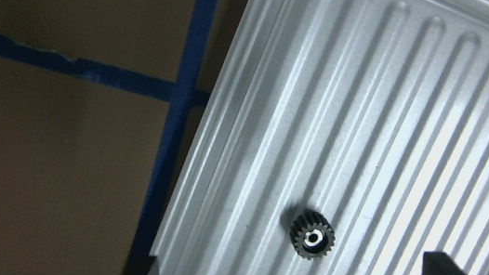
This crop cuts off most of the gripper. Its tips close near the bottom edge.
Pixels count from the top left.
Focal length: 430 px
- is the ribbed metal tray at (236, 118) more right than the gripper fingers
- no
- How big a vertical shift, in the gripper frame, aims the gripper at the ribbed metal tray? Reply in plain English.
- Jog 4.6 centimetres up.
- How much reach is still needed along the approach axis to get level with the ribbed metal tray? Reply in plain English.
- Approximately 5.8 centimetres.
